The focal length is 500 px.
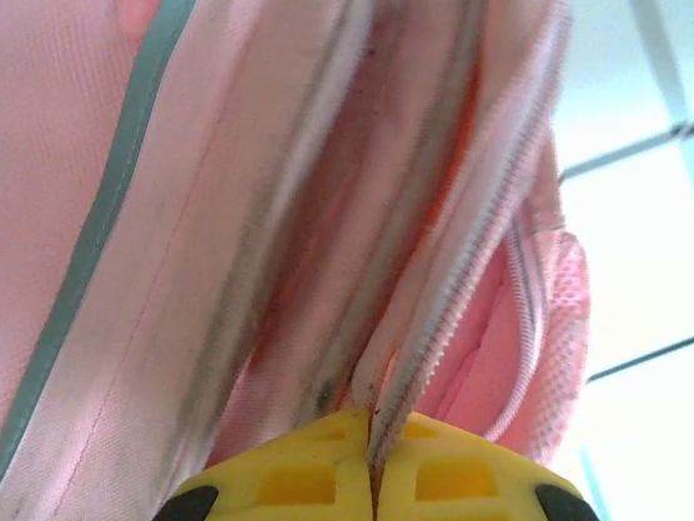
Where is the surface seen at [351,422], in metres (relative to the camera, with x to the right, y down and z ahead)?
(0.001, 0.027, 0.084)

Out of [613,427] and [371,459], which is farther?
[613,427]

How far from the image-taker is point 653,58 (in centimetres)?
23.4

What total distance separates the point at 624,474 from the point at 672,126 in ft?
0.576

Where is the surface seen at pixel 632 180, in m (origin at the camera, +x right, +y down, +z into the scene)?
(0.140, -0.039, 0.238)

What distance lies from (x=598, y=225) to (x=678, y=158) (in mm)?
52

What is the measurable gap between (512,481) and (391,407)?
0.80 inches

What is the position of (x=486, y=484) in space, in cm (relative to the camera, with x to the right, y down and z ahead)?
(2.0, 3.2, 7.0)

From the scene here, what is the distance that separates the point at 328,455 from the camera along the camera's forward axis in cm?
7.3

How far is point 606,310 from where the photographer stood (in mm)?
242

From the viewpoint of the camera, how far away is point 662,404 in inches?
9.65

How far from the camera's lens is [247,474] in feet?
0.223

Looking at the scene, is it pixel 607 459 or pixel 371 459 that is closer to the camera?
pixel 371 459

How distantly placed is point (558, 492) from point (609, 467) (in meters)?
0.226

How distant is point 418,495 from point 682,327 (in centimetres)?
23.9

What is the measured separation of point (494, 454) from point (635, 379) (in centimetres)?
21.4

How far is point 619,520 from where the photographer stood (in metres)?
0.249

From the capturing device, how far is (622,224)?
23.9 cm

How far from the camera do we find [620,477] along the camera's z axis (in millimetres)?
247

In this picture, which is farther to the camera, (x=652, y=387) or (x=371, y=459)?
(x=652, y=387)

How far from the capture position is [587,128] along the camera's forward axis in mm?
236
